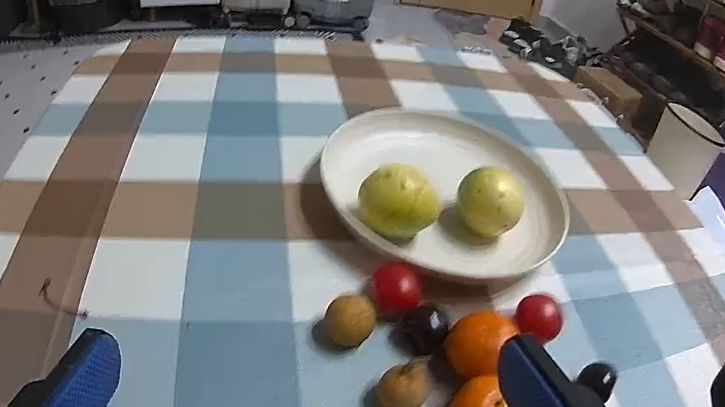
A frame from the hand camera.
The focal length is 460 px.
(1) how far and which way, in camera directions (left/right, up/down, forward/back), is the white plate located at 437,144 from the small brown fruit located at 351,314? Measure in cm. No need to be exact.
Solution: right: 12 centimeters / up: 14 centimeters / forward: 20 centimeters
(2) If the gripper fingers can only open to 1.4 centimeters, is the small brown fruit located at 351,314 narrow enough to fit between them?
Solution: no
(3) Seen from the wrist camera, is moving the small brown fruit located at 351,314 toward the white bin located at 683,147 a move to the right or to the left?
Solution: right
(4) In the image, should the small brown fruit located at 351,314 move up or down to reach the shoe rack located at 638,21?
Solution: up
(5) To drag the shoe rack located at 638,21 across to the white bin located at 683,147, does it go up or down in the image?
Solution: down
